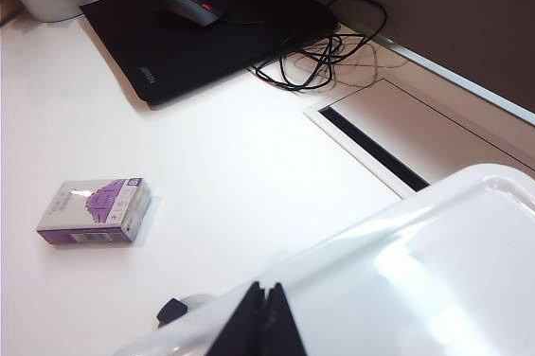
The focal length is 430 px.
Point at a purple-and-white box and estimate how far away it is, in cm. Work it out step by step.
Location: (89, 210)
Opposite edges: (92, 180), (94, 241)
Apparent size = √((94 − 92)² + (241 − 180)²) = 61 px
Real size ≈ 5.5 cm
Depth = focal length × real size ÷ apparent size = 430 × 5.5 ÷ 61 = 38.8 cm
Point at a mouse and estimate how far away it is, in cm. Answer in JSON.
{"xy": [182, 4], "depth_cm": 62.2}
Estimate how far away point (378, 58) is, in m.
0.542
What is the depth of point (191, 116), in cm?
49.0
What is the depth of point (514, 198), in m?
0.159
